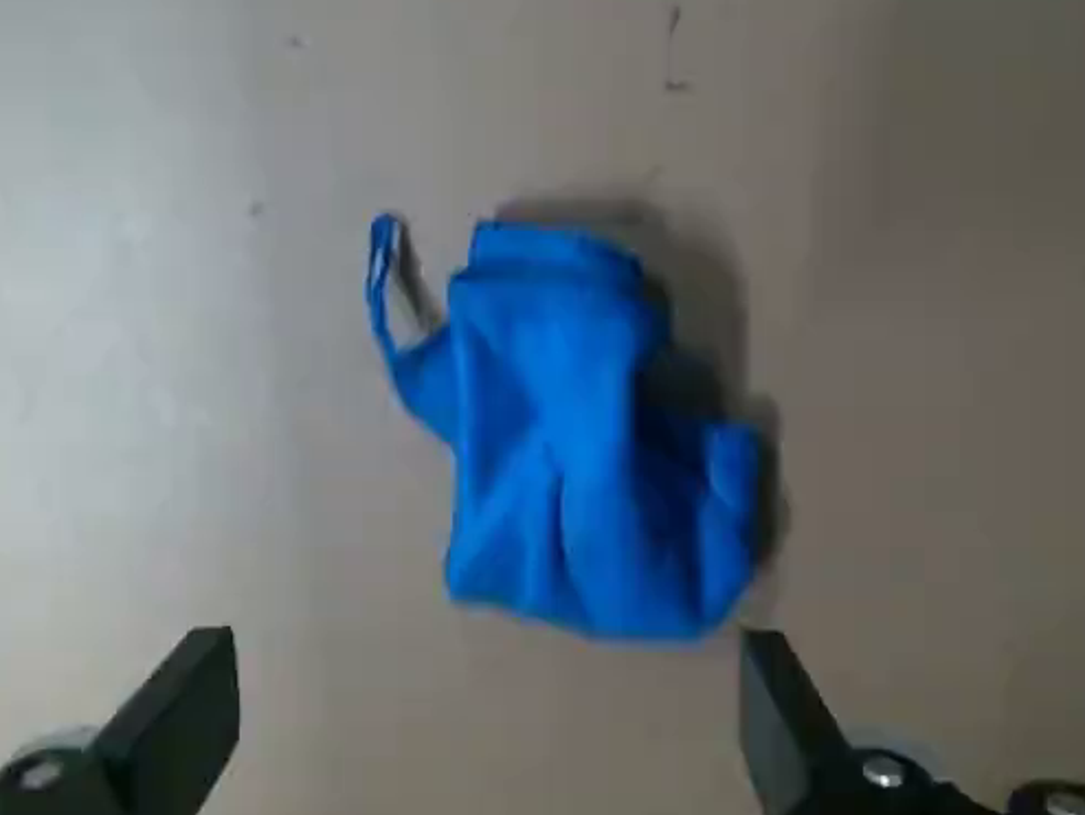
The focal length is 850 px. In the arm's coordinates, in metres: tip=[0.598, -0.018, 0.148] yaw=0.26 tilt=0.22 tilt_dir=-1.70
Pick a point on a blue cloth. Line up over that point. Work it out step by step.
Blue cloth: at (605, 501)
Where the gripper would land: (545, 397)
Error right in the picture ≈ 0.019 m
Error up in the picture ≈ -0.031 m
Picture right, in the arm's axes = (cos(yaw), sin(yaw)) = (cos(0.26), sin(0.26)) = (0.966, 0.257)
Picture up, in the arm's axes = (-sin(yaw), cos(yaw)) = (-0.257, 0.966)
Move = error right × picture right + error up × picture up = 0.019 × (0.966, 0.257) + (-0.031) × (-0.257, 0.966) = (0.026, -0.025) m
Target = tip + move = (0.598, -0.018) + (0.026, -0.025) = (0.624, -0.043) m
Length of the move = √(0.026² + (-0.025)²) = 0.036 m
Already lined up (within 0.02 m)? 0.036 ≥ 0.02, so no
